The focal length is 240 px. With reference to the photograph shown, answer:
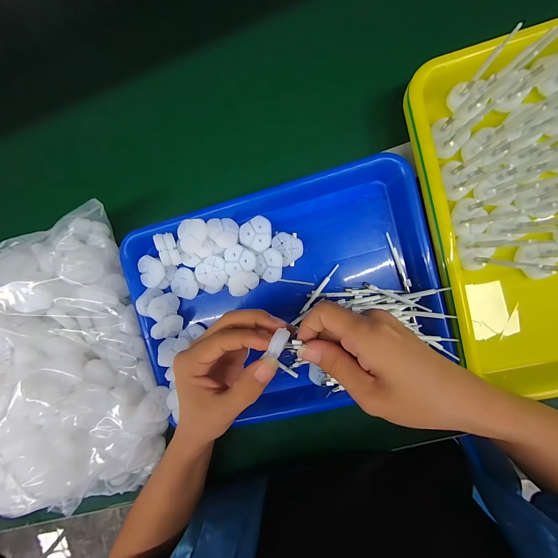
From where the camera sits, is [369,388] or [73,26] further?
[73,26]

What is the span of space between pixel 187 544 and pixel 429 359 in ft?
0.93

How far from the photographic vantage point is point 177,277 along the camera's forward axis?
288 millimetres

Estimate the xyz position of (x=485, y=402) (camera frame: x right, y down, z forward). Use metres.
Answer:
(0.142, 0.085, 0.167)

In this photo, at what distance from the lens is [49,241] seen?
10.04 inches

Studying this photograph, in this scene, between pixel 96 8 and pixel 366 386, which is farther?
pixel 96 8

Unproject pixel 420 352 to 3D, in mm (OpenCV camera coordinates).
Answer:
(95, 49, 163)

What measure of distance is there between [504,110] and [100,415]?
51.1 centimetres

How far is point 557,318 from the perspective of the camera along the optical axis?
348 mm

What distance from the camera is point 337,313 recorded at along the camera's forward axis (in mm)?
173

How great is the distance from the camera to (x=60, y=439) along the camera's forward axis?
245mm

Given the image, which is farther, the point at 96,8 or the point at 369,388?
the point at 96,8

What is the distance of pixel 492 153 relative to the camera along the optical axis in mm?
233

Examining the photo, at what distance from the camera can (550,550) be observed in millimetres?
166

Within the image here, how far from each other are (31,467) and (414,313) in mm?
415

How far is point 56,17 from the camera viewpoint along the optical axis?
380 mm

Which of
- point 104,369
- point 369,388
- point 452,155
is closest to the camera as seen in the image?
point 369,388

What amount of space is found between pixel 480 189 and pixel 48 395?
1.580ft

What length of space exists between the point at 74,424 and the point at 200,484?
0.15m

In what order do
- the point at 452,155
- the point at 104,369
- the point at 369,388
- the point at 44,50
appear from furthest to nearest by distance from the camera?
1. the point at 44,50
2. the point at 104,369
3. the point at 452,155
4. the point at 369,388

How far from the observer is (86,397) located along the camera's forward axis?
0.25 meters

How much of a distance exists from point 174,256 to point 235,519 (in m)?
0.28

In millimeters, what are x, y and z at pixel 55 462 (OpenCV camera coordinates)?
(-228, 187, 247)
